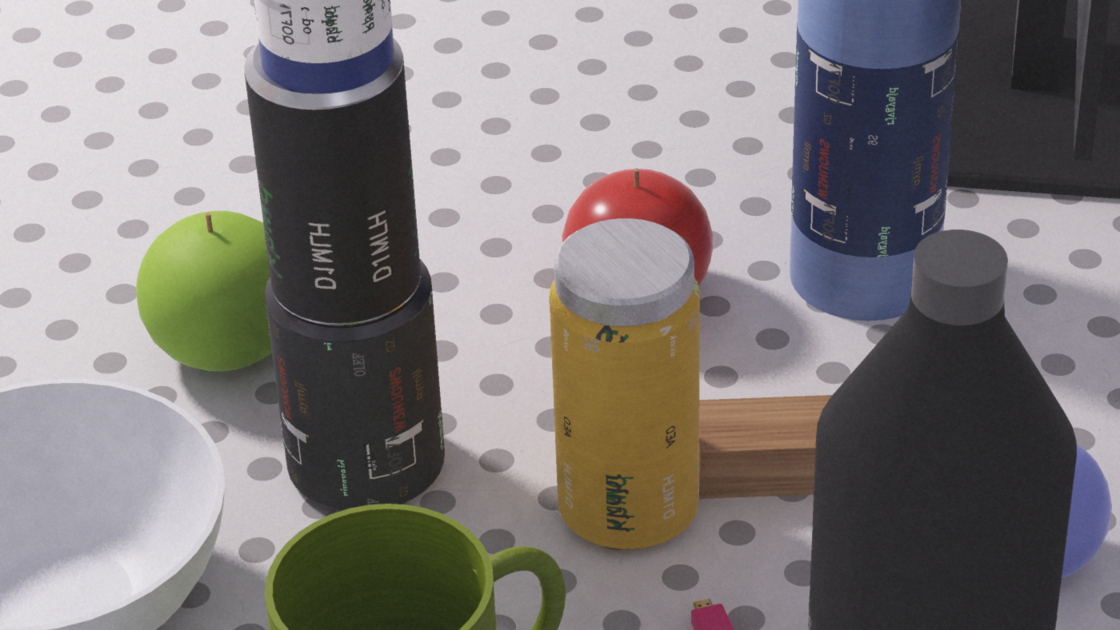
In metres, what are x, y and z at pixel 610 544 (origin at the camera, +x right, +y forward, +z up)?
(0.022, 1.193, -0.103)

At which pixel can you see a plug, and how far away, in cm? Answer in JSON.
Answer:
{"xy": [710, 616], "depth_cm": 115.5}

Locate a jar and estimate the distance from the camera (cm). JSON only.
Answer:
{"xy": [626, 383], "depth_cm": 113.1}

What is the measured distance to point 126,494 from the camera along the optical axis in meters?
1.21

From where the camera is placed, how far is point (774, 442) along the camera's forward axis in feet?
3.97

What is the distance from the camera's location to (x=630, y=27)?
1.53 metres

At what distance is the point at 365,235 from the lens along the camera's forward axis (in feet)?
3.69

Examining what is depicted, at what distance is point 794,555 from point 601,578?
87 millimetres

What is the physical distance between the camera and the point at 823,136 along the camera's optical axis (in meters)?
1.26

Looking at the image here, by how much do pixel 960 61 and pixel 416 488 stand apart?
44.3cm

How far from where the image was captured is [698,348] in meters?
1.15

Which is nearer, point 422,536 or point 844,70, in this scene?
point 422,536

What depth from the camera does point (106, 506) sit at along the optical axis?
1214mm

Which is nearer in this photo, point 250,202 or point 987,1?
point 250,202

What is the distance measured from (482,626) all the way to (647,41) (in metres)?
0.56

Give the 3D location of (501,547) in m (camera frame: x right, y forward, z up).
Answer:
(-0.027, 1.205, -0.105)

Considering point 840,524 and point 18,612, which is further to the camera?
point 18,612

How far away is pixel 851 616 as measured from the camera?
91.8 centimetres

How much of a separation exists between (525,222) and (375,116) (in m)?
0.31
